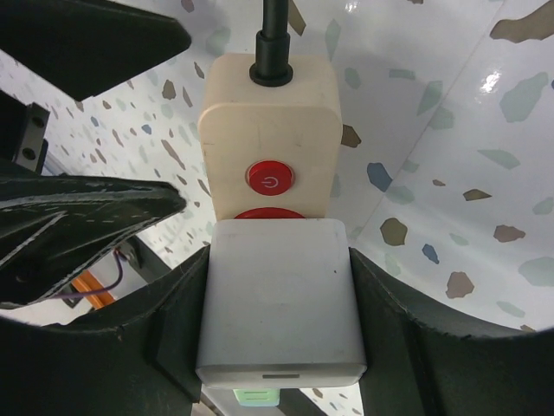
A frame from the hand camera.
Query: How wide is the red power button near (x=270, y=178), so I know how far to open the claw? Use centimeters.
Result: 1.6
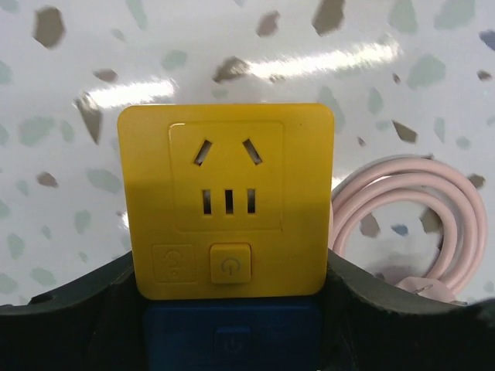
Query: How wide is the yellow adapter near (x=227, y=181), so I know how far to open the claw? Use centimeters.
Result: 5.8
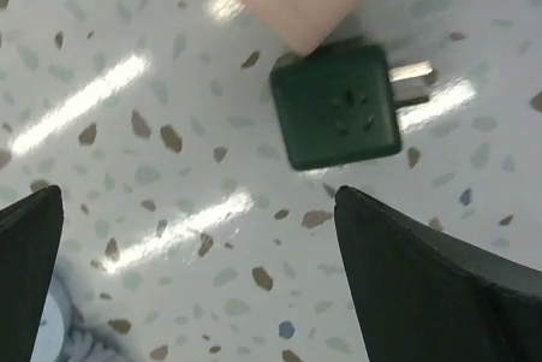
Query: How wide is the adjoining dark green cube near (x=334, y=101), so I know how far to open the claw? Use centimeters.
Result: 5.5
